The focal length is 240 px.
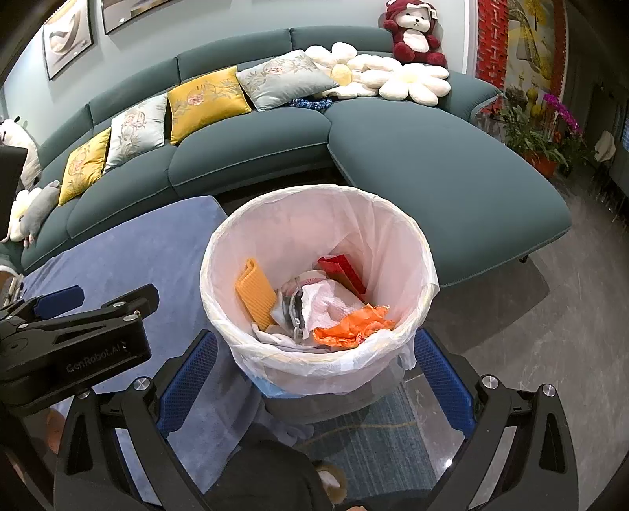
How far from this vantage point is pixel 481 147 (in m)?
0.649

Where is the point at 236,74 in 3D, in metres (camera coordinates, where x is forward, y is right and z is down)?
(0.980, -0.436, -1.039)

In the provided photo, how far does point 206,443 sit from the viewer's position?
0.199 metres

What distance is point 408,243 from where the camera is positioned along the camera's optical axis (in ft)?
0.904

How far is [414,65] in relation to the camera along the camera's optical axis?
3.379 ft

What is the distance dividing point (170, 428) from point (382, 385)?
39.5 centimetres

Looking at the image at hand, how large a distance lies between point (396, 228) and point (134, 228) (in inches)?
22.17

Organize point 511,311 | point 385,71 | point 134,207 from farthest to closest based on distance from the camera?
point 385,71
point 134,207
point 511,311

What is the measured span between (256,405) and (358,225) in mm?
305

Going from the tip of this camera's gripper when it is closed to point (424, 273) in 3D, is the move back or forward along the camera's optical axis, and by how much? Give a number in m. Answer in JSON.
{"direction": "forward", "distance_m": 0.098}

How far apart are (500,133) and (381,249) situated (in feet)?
6.444

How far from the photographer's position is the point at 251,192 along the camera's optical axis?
1.192 m

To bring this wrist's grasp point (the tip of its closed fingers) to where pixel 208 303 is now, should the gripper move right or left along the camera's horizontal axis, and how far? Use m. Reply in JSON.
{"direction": "left", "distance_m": 0.099}

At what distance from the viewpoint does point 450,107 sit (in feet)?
3.077

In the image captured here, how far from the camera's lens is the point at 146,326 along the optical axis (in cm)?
29.7

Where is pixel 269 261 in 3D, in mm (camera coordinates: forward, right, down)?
(375, -72, -4)

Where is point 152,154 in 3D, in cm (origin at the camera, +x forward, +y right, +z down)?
(88.5, -78.3, -52.5)

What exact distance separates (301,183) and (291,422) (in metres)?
1.095

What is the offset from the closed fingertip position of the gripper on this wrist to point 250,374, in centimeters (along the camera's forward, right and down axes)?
(13.7, -8.1, 9.6)

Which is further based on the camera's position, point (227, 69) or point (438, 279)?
point (227, 69)

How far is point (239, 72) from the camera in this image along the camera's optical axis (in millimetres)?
979

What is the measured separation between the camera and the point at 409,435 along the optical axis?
512 mm

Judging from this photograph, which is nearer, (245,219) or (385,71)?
(245,219)

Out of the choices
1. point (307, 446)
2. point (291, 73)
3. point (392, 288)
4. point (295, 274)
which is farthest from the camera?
point (291, 73)

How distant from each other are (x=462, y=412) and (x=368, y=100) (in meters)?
1.260

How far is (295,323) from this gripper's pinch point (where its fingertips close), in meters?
0.191

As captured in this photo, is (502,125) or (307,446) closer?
(307,446)
